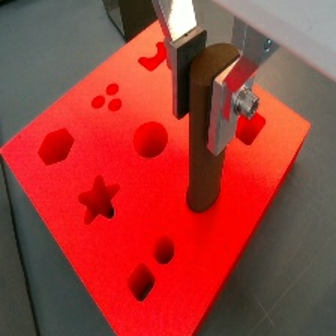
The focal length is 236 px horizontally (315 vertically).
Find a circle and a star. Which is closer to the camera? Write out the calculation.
Circle: pixel (152, 138), depth ~ 26.1 cm
Star: pixel (98, 198), depth ~ 22.5 cm
Compare the depths: 22.5 < 26.1
Closer: star
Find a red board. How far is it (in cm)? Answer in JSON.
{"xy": [89, 134], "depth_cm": 24.2}
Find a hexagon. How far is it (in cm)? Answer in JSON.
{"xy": [56, 144], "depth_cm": 25.1}
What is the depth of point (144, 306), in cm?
17.2
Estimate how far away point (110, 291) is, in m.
0.18
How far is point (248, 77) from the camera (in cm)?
11.2
